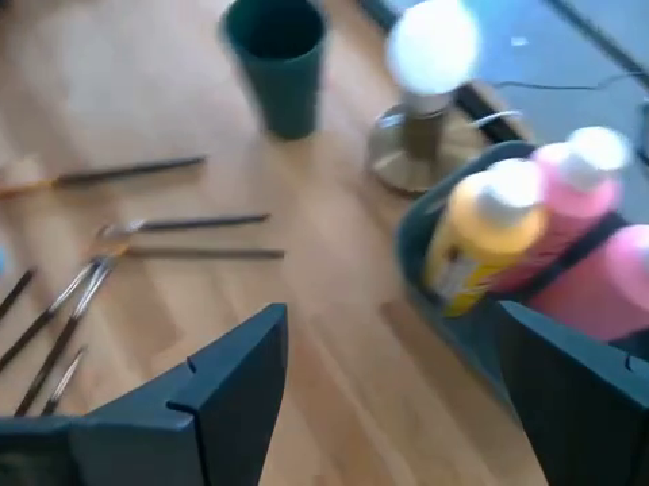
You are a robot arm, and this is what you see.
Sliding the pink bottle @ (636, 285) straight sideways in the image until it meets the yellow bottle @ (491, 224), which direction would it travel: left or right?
Left.

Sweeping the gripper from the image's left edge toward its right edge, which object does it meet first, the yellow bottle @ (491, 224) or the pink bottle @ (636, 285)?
The yellow bottle.

